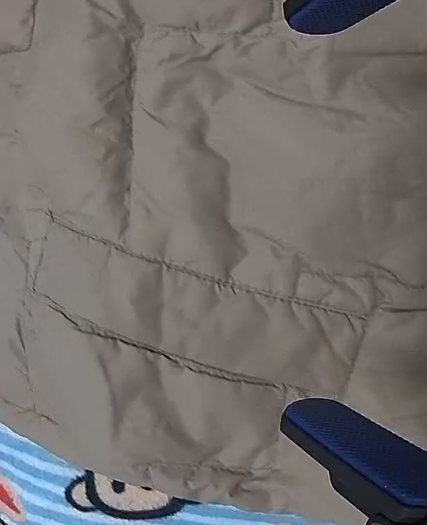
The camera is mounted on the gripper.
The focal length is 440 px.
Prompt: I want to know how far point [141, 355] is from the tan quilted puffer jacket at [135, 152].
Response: 8.5 centimeters.

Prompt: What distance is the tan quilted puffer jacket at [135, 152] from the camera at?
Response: 17.4 centimeters.

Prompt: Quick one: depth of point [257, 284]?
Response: 17.5 centimeters.

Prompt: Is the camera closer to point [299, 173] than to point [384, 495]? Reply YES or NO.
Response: NO.

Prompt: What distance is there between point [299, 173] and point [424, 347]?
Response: 8.8 centimeters.

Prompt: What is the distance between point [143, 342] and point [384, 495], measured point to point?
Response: 12.6 centimeters.

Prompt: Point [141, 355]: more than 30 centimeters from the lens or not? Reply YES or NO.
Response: NO.

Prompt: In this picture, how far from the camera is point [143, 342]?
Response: 18.1 centimeters.

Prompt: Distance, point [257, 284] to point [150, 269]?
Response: 4.4 centimeters.

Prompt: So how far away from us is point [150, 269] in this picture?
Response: 17.7 centimeters.

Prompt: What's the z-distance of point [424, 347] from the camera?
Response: 16.5 centimeters.

